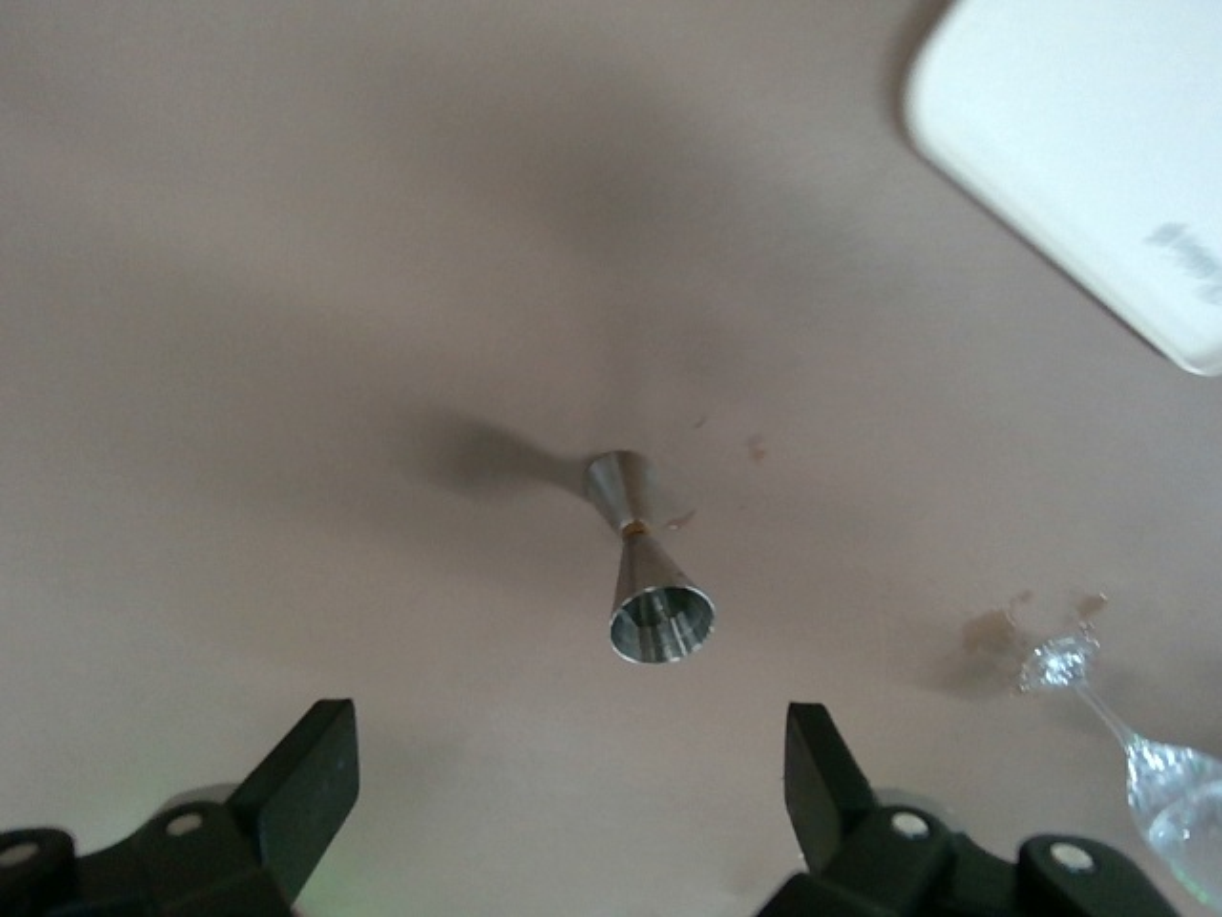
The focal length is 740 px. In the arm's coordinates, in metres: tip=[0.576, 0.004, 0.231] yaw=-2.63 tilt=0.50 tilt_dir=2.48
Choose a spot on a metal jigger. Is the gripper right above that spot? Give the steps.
Metal jigger: pixel (663, 616)
Where the gripper would land: (491, 351)
Error right in the picture ≈ 0.059 m
Error up in the picture ≈ -0.095 m
Picture right, in the arm's axes = (cos(yaw), sin(yaw)) = (cos(-2.63), sin(-2.63)) = (-0.872, -0.490)
Picture up, in the arm's axes = (-sin(yaw), cos(yaw)) = (0.490, -0.872)
Move = error right * picture right + error up * picture up = 0.059 * (-0.872, -0.490) + (-0.095) * (0.490, -0.872) = (-0.098, 0.054) m
New position = tip + move = (0.576, 0.004) + (-0.098, 0.054) = (0.478, 0.058) m
Length of the move = sqrt((-0.098)^2 + 0.054^2) = 0.112 m
Lined up (within 0.02 m)? 0.112 >= 0.02, so no
